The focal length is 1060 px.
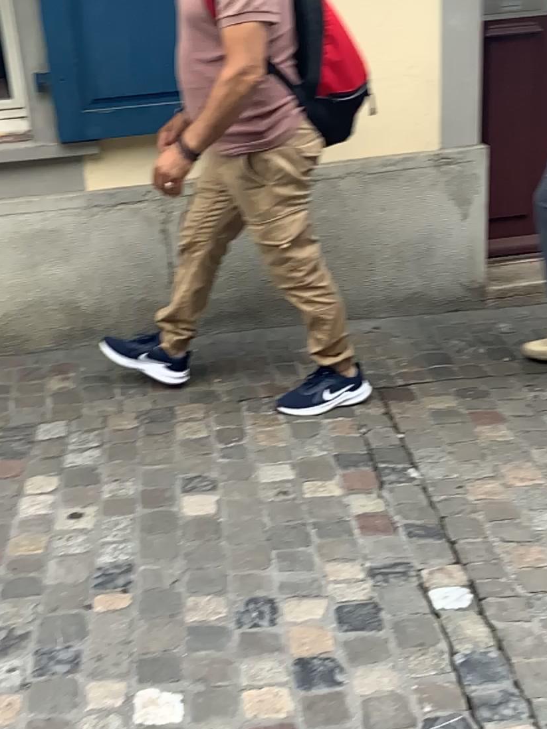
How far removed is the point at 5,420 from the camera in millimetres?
3099

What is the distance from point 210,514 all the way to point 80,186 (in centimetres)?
123

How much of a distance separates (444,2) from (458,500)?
172 cm

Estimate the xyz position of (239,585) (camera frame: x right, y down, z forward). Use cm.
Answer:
(-7, 49, 234)

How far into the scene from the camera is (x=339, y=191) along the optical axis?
3.53 m

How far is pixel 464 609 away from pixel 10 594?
98 centimetres

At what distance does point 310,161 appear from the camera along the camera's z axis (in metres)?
2.92

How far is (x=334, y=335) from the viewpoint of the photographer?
120 inches

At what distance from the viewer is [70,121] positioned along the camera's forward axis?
3207 mm

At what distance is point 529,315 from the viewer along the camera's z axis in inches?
146

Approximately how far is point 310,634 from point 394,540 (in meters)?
0.40

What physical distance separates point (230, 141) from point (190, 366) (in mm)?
851

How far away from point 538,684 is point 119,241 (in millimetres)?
1990

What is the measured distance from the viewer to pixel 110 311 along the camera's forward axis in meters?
3.51

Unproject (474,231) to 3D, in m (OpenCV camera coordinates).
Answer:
(0.72, -0.48, 3.79)

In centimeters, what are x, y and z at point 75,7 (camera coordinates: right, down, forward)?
(-58, -105, 308)

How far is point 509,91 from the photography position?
3805 mm

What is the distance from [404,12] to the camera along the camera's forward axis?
3.42 meters
